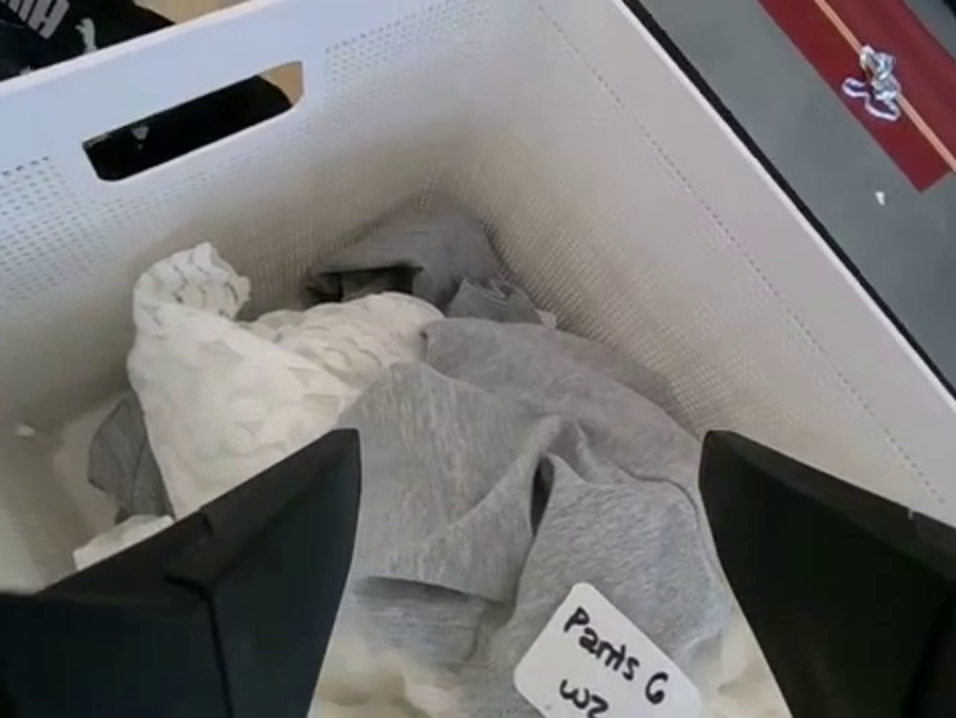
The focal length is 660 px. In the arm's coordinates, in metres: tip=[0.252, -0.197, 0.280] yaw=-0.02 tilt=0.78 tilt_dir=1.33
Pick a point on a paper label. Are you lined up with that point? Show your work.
Paper label: at (617, 659)
Where the gripper would land if lowered vertically: (436, 544)
Offset right in the picture ~ 0.053 m
Offset up in the picture ~ -0.033 m
Picture right, in the arm's axes = (cos(yaw), sin(yaw)) = (cos(-0.02), sin(-0.02)) = (1.000, -0.020)
Picture up, in the arm's axes = (-sin(yaw), cos(yaw)) = (0.020, 1.000)
Move = offset right * picture right + offset up * picture up = 0.053 * (1.000, -0.020) + (-0.033) * (0.020, 1.000) = (0.052, -0.034) m
Goal = tip + move = (0.252, -0.197) + (0.052, -0.034) = (0.304, -0.231) m
Length of the move = sqrt(0.052**2 + (-0.034)**2) = 0.062 m
Lined up (within 0.02 m)? 0.062 >= 0.02, so no
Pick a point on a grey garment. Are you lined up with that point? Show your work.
Grey garment: at (517, 459)
Where the gripper would land if lowered vertically: (436, 544)
Offset right in the picture ~ 0.026 m
Offset up in the picture ~ 0.030 m
Picture right, in the arm's axes = (cos(yaw), sin(yaw)) = (cos(-0.02), sin(-0.02)) = (1.000, -0.020)
Picture up, in the arm's axes = (-sin(yaw), cos(yaw)) = (0.020, 1.000)
Move = offset right * picture right + offset up * picture up = 0.026 * (1.000, -0.020) + 0.030 * (0.020, 1.000) = (0.027, 0.029) m
Goal = tip + move = (0.252, -0.197) + (0.027, 0.029) = (0.279, -0.168) m
Length of the move = sqrt(0.027**2 + 0.029**2) = 0.040 m
Lined up (within 0.02 m)? 0.040 >= 0.02, so no
